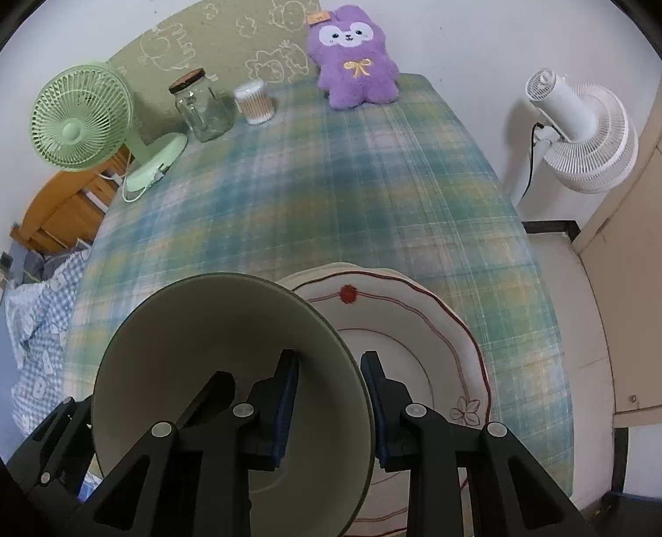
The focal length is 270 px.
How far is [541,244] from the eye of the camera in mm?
963

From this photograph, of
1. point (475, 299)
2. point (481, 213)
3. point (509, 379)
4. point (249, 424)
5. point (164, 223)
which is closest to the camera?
point (249, 424)

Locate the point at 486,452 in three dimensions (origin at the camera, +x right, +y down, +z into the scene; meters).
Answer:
(0.045, 0.051, 0.054)

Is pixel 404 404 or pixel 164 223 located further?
pixel 164 223

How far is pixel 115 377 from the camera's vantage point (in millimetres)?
89

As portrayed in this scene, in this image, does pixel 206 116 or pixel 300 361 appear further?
pixel 206 116

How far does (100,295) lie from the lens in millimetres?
323

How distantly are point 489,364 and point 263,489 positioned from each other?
0.633 ft

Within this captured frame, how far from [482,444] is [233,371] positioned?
11.3 centimetres

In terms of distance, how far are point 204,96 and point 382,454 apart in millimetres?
524

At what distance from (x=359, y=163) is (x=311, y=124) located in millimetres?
139

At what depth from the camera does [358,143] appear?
34.9 centimetres

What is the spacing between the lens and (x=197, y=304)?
10.5 cm

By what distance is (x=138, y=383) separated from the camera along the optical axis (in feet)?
0.324

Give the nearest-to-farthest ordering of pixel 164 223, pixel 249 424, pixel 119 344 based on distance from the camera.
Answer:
pixel 249 424 → pixel 119 344 → pixel 164 223

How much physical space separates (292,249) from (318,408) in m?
0.196

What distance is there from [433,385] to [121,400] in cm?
18.8

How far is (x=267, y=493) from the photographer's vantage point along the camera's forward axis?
0.324ft

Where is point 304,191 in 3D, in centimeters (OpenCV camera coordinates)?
(-3.2, -9.4, 32.0)

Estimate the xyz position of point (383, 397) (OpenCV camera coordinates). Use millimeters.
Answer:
(18, 43, 83)

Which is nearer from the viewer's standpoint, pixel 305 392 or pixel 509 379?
pixel 305 392

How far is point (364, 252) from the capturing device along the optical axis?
262 millimetres

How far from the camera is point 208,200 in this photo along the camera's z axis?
0.354 m
